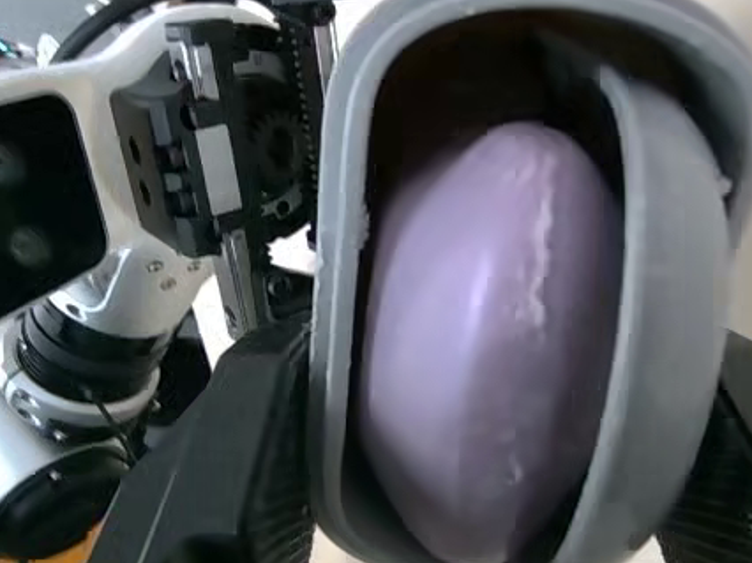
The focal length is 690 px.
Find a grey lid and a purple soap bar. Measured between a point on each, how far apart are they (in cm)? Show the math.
Grey lid: at (659, 330), depth ≈ 5.8 cm
Purple soap bar: at (498, 246), depth ≈ 5.8 cm
Gap in the image plane ≈ 1.5 cm
Depth gap = 5.8 - 5.8 = 0.0 cm
Total distance = √(gap in the image plane² + depth gap²) = √(1.5² + 0.0²) = 1.5 cm
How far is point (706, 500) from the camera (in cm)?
6.7
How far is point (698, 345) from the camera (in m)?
0.061
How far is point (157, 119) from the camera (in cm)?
13.6
